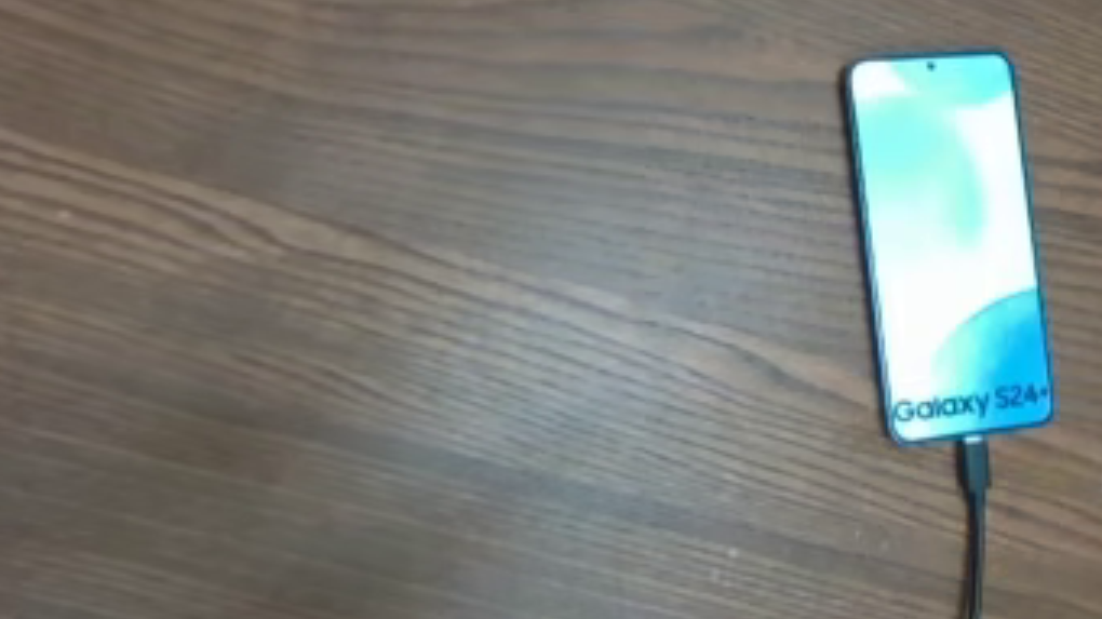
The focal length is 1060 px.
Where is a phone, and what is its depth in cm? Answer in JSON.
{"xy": [957, 309], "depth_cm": 43.0}
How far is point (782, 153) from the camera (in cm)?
42.4
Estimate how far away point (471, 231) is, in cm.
39.6
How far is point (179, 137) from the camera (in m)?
0.374
